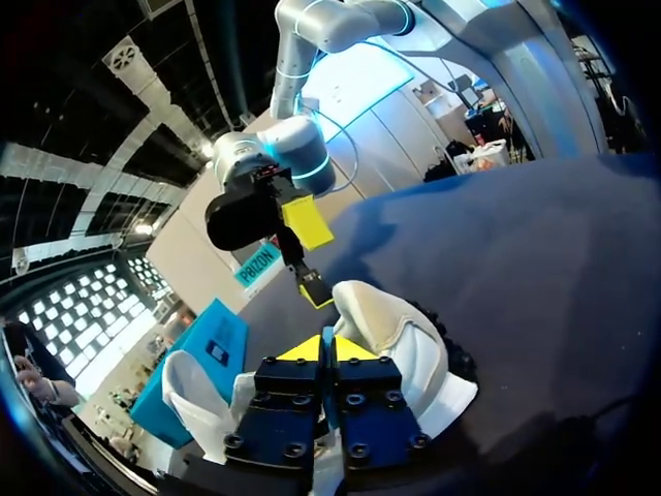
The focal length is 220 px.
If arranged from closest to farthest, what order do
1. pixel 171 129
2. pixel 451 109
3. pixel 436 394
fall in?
1. pixel 436 394
2. pixel 451 109
3. pixel 171 129

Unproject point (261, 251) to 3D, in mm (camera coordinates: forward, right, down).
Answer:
(1655, -521, -14)

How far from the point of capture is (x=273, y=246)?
1680 mm

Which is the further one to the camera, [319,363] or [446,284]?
[446,284]

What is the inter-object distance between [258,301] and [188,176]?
24.355 feet

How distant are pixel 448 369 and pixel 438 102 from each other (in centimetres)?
329.5

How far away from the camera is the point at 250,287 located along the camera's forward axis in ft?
5.411

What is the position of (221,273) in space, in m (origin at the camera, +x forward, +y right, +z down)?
(2.192, -1.174, 0.218)

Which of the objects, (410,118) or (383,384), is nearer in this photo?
(383,384)

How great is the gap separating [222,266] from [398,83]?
247.8 centimetres

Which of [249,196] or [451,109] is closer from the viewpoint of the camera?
[249,196]

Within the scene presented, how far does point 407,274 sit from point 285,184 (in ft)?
0.686

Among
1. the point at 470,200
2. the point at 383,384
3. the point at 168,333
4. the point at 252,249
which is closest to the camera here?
the point at 383,384

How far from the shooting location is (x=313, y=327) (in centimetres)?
36.6

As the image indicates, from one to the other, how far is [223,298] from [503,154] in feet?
10.897

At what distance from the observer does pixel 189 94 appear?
11.633 feet

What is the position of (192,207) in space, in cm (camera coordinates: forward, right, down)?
(199.7, -146.8, -49.9)

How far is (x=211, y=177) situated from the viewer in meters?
1.966

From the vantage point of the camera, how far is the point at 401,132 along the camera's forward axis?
7.187ft

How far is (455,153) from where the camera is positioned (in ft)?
6.633

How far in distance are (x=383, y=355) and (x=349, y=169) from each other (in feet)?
7.229

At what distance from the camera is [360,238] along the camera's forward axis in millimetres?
553

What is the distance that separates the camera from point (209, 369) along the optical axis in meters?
0.313
